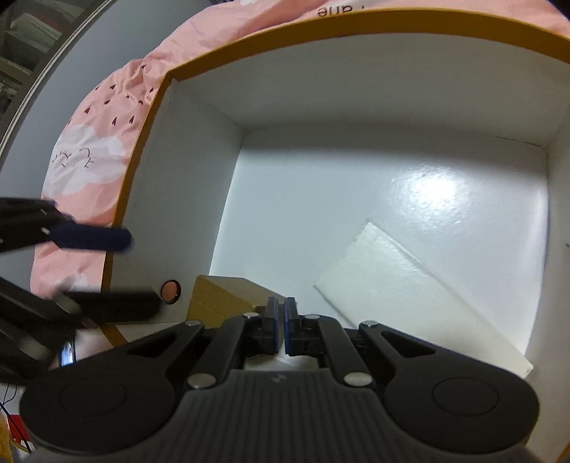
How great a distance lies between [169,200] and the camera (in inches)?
8.30

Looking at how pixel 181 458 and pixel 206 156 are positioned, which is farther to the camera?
pixel 206 156

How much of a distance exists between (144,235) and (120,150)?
264 mm

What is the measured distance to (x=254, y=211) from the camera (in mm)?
246

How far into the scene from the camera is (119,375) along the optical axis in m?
0.051

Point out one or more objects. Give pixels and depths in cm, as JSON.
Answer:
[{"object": "flat white foam sheet", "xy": [403, 285], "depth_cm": 17.0}]

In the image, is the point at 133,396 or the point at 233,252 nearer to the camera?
the point at 133,396

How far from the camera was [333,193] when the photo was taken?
0.688 feet

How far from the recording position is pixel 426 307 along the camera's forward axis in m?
0.158

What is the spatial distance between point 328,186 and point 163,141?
14.1 cm

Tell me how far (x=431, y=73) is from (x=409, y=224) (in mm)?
105

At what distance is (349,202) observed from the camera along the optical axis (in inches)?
7.93

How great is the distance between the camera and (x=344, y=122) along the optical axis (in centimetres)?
20.8

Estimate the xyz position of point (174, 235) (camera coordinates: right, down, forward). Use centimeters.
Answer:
(-9.3, -0.4, 22.1)

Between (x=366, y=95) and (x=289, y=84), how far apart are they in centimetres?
5.7

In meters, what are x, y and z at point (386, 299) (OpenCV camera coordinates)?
(0.075, 0.041, 0.174)

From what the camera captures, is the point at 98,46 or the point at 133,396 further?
the point at 98,46

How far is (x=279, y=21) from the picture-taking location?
292 millimetres
